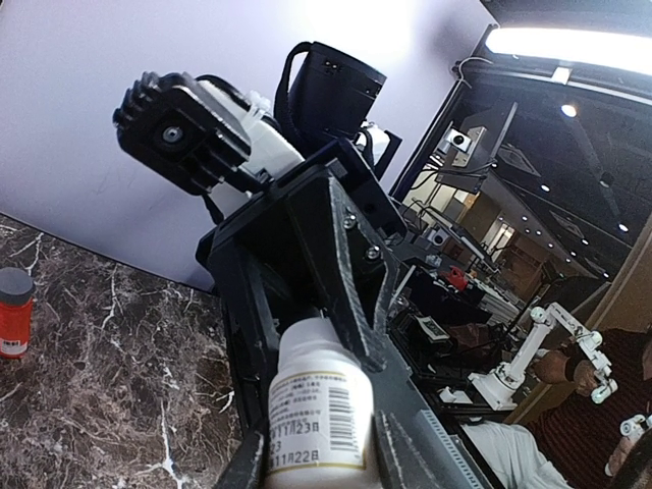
the point at (78, 429) vs the point at (148, 54) nearer camera: The point at (78, 429)
the point at (106, 75) vs the point at (201, 177) farther: The point at (106, 75)
farther item, the point at (305, 372) vs the point at (432, 395): The point at (432, 395)
